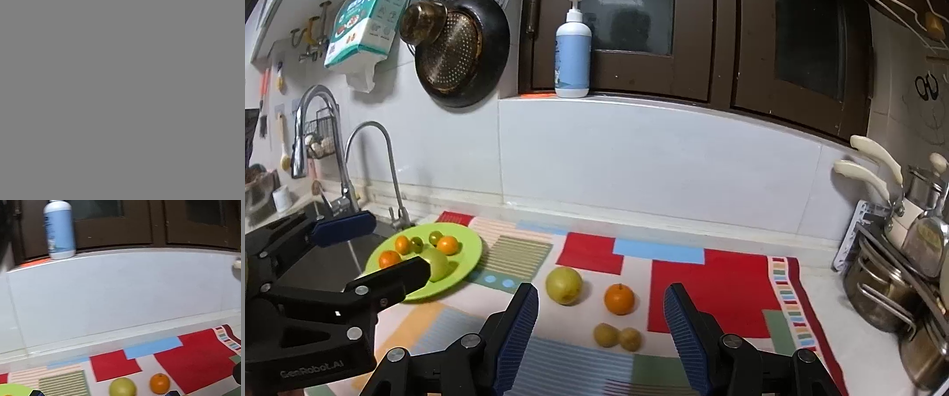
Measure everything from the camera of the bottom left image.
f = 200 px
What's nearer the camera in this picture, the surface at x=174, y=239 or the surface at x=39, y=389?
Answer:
The surface at x=39, y=389
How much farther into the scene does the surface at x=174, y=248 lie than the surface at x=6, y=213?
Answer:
Approximately 207 millimetres
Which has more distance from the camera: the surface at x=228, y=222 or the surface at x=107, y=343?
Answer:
The surface at x=228, y=222
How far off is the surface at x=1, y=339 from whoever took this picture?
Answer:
Approximately 393 millimetres
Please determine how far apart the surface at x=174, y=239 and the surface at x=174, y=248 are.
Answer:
Approximately 31 millimetres
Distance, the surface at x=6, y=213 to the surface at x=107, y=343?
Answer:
Approximately 383 millimetres
